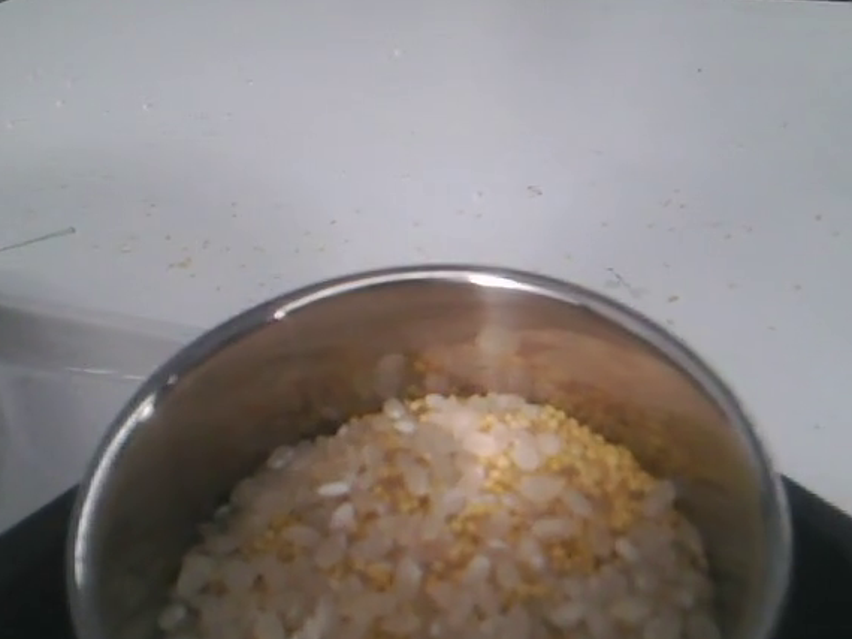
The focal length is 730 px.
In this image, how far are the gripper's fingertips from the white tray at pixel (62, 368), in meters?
0.13
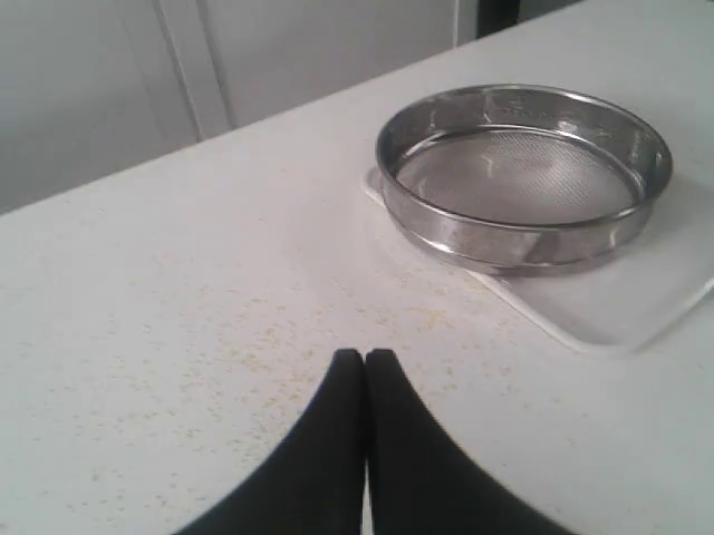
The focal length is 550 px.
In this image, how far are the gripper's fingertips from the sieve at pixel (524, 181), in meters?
0.37
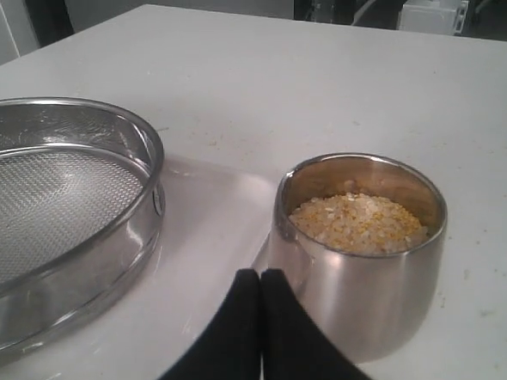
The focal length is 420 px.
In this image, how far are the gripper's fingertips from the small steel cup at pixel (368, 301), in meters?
0.06
